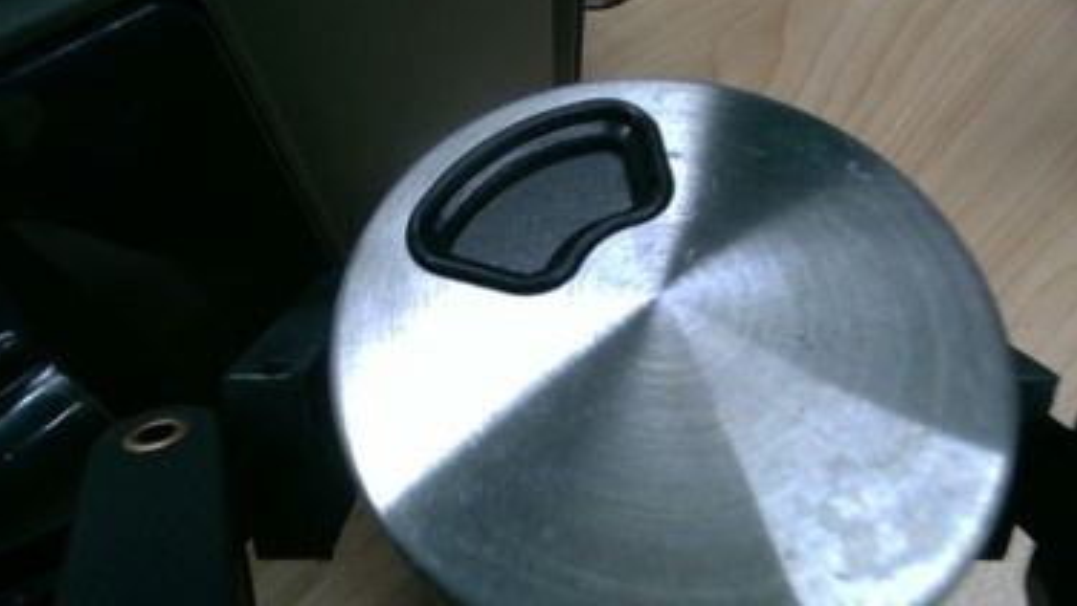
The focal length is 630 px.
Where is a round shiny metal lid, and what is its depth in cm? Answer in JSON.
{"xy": [670, 348], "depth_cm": 6.9}
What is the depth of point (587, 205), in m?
0.079
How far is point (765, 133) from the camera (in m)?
0.081
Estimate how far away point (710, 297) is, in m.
0.072
